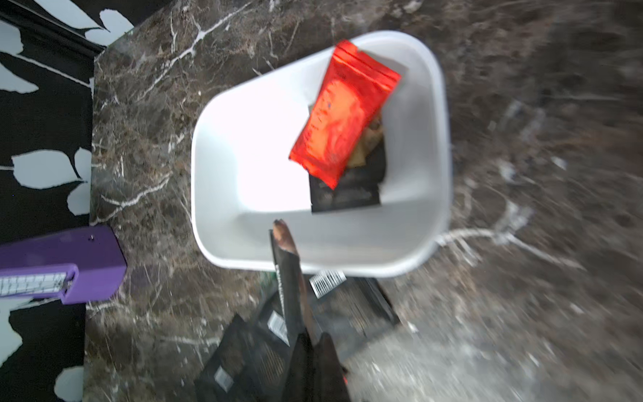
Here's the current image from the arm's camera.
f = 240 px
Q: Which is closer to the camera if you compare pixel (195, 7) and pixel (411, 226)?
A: pixel (411, 226)
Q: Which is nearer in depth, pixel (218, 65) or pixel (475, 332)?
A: pixel (475, 332)
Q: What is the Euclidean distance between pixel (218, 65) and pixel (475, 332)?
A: 41.3 centimetres
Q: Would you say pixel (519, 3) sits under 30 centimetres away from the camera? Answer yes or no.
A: yes
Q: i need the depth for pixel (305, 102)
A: 25.4 centimetres
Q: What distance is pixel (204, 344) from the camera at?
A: 32.7 centimetres
